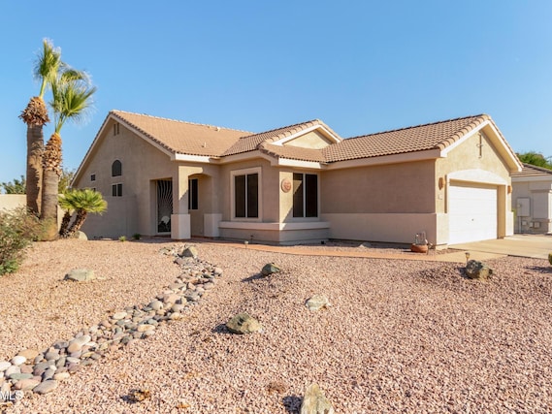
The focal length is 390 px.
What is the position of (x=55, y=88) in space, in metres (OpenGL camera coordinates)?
(-9.25, 4.97, -16.08)

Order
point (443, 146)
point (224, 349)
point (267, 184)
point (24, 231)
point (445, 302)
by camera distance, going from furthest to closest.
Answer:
1. point (267, 184)
2. point (443, 146)
3. point (24, 231)
4. point (445, 302)
5. point (224, 349)

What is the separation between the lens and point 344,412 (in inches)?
164

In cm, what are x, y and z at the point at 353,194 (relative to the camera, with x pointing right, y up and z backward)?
(324, 53, -1641)

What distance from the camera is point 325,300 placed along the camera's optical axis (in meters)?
7.32

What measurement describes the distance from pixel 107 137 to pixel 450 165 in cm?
1860

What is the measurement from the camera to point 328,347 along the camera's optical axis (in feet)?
18.7

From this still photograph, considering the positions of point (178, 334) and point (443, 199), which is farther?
point (443, 199)

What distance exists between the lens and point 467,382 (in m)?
4.69

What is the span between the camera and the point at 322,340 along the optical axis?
5900mm

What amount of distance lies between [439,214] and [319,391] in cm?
1130

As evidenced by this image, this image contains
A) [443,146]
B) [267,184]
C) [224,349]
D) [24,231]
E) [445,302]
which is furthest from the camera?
[267,184]

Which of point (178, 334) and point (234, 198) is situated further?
point (234, 198)

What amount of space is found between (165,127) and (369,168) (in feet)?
38.9

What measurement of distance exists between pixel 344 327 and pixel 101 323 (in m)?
4.33

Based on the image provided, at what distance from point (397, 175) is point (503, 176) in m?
6.90

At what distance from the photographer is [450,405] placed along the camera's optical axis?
423 centimetres

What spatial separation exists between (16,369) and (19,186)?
34528 millimetres

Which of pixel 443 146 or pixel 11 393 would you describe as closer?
pixel 11 393

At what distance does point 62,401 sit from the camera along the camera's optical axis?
180 inches

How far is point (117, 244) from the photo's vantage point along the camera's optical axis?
15.1 m

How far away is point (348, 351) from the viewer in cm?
555

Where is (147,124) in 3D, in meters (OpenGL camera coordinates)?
(-7.00, 4.51, -21.09)
